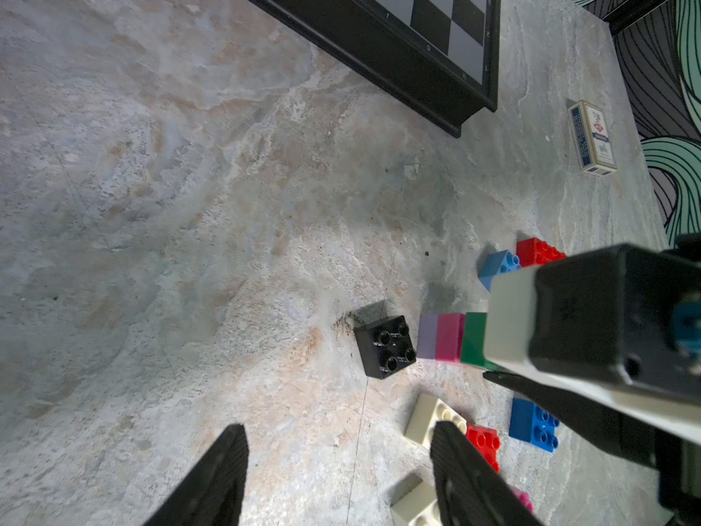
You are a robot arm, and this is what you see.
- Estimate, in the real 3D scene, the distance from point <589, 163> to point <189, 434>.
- 52.8 cm.
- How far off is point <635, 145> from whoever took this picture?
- 53.9 cm.
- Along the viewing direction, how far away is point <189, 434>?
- 14.9 cm.
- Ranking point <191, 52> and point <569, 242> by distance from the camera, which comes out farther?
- Point <569, 242>.
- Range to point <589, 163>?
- 41.4 cm.
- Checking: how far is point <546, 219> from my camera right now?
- 35.2 cm.
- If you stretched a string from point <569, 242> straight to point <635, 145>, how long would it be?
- 33.5 cm.
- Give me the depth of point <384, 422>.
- 20.6 cm.
